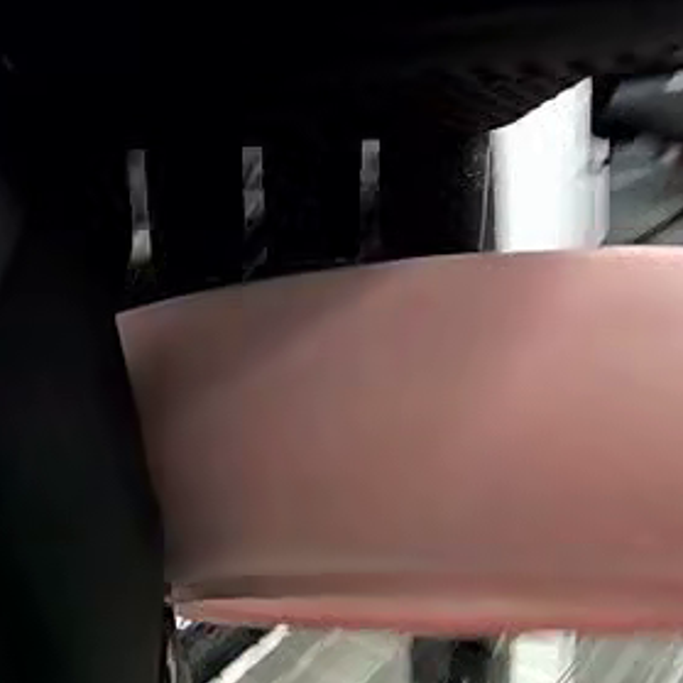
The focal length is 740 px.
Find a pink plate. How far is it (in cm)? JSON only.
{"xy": [564, 434], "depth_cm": 7.5}
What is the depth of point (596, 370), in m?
0.07
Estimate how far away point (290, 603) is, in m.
0.09
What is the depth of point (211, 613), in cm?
8.6
